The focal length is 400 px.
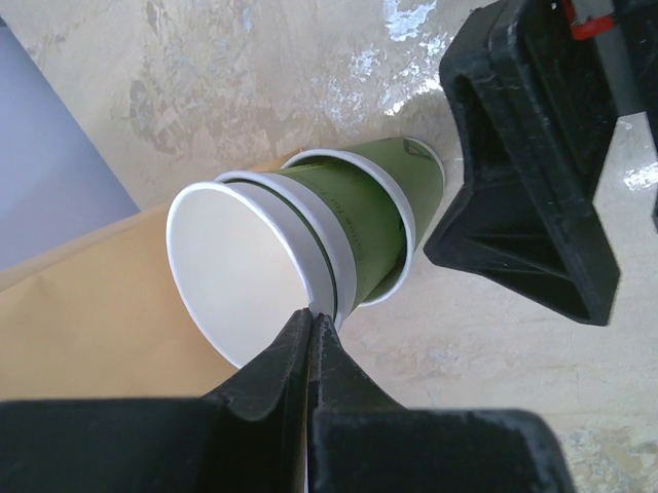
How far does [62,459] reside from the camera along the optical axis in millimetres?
30

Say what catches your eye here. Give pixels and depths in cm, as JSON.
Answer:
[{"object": "paper bag", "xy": [93, 329], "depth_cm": 16.8}]

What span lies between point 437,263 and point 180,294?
12.1 centimetres

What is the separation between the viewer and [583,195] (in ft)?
0.309

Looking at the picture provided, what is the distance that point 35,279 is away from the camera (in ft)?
0.514

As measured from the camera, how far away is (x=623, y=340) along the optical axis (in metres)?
0.280

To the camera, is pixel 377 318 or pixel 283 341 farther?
pixel 377 318

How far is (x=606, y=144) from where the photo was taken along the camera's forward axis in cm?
10.5

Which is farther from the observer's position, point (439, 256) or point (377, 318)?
point (377, 318)

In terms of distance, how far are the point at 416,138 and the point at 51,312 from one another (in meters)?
0.236

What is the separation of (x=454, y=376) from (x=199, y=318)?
0.838 feet

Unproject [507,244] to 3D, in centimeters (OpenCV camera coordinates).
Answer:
(6.2, -0.2, 14.3)

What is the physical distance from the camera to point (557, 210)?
99 millimetres

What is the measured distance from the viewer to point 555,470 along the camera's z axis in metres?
0.030

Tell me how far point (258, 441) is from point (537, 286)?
13.1cm

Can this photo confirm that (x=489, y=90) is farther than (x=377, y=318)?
No

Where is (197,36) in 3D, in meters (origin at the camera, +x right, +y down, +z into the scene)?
(-0.112, -0.174, 0.324)

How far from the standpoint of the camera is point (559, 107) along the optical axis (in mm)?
86
